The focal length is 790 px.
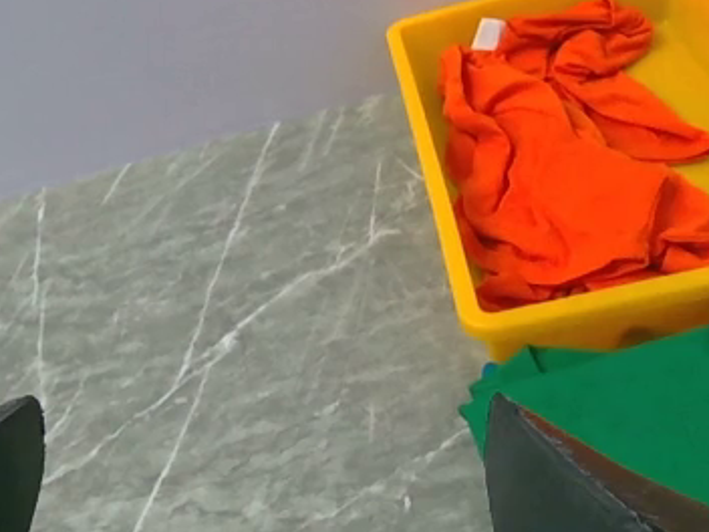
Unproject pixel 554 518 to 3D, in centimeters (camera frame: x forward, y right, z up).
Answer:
(10.9, 2.7, -3.5)

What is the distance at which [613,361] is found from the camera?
0.403 metres

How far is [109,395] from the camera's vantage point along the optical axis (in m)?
0.535

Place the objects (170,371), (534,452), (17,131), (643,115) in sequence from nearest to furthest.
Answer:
(534,452), (170,371), (643,115), (17,131)

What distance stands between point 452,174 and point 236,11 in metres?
0.239

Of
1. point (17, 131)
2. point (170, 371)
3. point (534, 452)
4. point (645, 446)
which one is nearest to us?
point (534, 452)

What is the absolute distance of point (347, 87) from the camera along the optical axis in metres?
0.736

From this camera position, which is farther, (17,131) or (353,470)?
(17,131)

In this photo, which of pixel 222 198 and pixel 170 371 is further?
pixel 222 198

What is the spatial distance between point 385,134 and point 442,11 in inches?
4.43

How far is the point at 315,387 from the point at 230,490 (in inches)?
3.37

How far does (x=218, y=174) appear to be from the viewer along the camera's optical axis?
0.706 meters

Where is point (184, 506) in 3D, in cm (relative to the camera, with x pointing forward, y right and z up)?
(45.5, -10.1, -14.3)

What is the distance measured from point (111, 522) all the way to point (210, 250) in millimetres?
241

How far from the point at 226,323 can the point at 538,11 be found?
14.76 inches

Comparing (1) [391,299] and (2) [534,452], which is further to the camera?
(1) [391,299]

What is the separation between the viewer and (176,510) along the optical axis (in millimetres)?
453

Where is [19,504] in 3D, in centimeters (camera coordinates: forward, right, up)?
(12.9, -5.7, -4.1)

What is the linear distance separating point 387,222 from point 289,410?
0.179 metres

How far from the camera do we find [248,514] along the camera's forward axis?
1.446 ft

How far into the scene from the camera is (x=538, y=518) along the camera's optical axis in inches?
4.57

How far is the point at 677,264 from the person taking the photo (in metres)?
0.454

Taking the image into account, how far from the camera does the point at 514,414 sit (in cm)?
13.4
